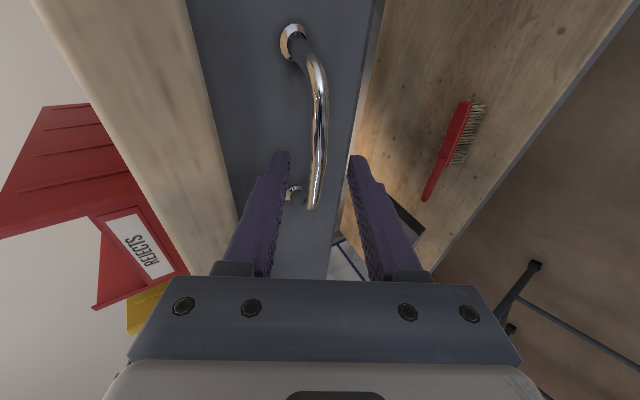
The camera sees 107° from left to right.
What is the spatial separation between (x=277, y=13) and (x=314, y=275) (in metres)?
0.341

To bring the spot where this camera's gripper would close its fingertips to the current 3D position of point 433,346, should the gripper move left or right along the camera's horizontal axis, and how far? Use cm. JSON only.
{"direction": "right", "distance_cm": 2.5}

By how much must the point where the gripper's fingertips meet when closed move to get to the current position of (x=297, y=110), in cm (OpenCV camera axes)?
(-1.7, -4.3, 1.7)

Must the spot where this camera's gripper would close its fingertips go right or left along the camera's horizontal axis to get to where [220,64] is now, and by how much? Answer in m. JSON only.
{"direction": "left", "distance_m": 0.057}

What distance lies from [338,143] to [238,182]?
98 millimetres

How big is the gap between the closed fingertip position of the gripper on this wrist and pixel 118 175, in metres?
0.203

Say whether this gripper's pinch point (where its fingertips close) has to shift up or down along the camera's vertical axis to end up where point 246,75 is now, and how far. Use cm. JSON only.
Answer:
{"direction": "up", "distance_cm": 5.3}

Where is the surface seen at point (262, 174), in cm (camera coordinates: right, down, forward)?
(-4.9, -2.2, 20.6)

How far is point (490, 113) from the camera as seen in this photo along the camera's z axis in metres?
0.542

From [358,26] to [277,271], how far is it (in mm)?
279

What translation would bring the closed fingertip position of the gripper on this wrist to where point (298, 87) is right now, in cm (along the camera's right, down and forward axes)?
(-1.5, -5.6, 0.6)

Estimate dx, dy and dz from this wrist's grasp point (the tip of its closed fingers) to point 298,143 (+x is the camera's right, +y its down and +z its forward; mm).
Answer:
(-18, -23, 38)

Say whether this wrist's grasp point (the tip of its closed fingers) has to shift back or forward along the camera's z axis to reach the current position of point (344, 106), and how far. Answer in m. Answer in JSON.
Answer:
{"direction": "forward", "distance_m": 0.037}

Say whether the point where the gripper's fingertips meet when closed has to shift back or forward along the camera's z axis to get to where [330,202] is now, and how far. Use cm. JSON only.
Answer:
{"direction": "forward", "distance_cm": 11.6}

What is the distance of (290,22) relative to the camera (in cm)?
14.4

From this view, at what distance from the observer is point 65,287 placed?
813mm

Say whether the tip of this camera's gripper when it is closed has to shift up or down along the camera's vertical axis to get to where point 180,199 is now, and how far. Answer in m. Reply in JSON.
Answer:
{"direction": "down", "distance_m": 0.025}

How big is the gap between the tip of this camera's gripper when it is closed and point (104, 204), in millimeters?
193

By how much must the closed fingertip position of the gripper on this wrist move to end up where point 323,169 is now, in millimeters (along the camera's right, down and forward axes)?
(3, 3, 5)

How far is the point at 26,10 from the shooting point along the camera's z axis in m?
0.430
